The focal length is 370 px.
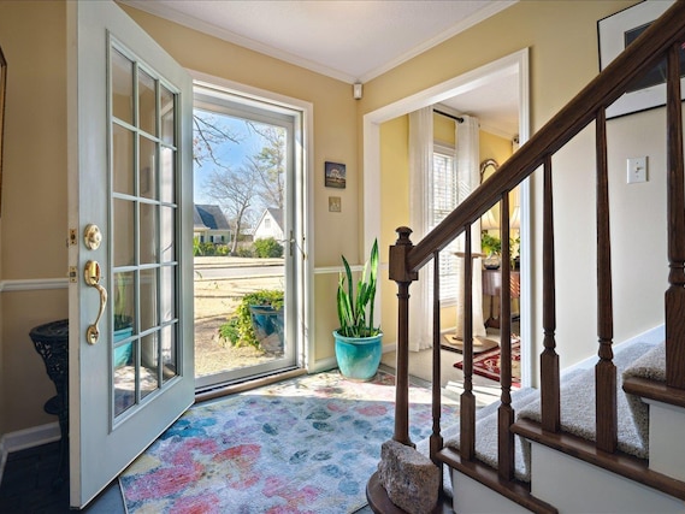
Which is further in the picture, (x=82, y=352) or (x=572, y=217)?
(x=572, y=217)

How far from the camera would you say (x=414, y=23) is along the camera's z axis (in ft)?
8.10

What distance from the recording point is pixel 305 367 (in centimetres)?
298

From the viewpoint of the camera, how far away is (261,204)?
9.43 feet

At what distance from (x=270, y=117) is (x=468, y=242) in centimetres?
219

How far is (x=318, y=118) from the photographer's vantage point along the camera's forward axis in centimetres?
302

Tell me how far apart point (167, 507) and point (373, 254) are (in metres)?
2.01

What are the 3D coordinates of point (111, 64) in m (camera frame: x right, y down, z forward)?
(-1.01, -0.84, 1.57)

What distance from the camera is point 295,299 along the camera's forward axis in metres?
3.02

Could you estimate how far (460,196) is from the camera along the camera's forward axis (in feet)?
13.9

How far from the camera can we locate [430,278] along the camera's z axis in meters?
3.85

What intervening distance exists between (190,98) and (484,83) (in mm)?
1908

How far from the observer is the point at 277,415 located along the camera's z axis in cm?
224

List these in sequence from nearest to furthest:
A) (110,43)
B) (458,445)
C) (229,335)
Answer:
1. (458,445)
2. (110,43)
3. (229,335)

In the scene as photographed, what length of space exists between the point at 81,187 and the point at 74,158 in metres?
0.11

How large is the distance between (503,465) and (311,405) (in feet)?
4.84

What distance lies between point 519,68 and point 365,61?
1213 mm

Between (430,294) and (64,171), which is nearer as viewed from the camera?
(64,171)

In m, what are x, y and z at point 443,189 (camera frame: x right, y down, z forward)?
(1.12, -0.75, 4.15)

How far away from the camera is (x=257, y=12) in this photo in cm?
228

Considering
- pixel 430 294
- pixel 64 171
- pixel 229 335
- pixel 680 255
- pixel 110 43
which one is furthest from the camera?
pixel 430 294

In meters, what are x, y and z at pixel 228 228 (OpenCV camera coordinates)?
(-0.86, -0.22, 2.73)

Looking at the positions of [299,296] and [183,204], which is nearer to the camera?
[183,204]
